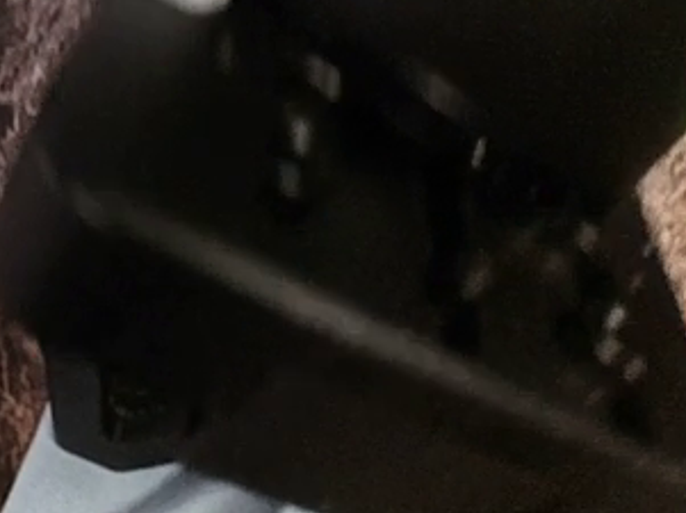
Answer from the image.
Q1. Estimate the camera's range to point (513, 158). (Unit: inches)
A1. 2.5 inches

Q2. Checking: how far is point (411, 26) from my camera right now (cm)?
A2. 5.9 centimetres

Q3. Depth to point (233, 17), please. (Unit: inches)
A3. 2.4 inches

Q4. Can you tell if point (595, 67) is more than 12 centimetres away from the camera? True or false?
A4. false

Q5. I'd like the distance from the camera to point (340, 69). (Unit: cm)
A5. 6.2 centimetres

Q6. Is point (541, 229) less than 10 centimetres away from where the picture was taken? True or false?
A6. true

